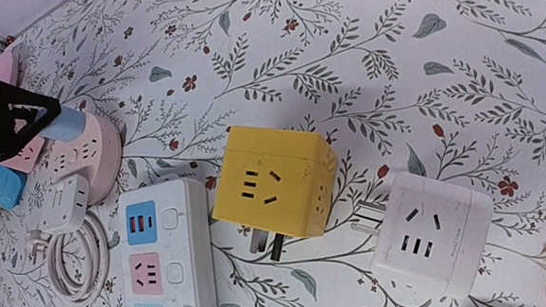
Give your best guess for how wide the yellow cube adapter is. Report lengths in inches. Digits only.
2.8
From the camera's point of view, is the yellow cube adapter or the plug at pixel <434, 228> farther away?
yellow cube adapter
need distance the yellow cube adapter at pixel <278, 174> to the plug at pixel <434, 228>
Report lengths in inches. Digits only.
3.5
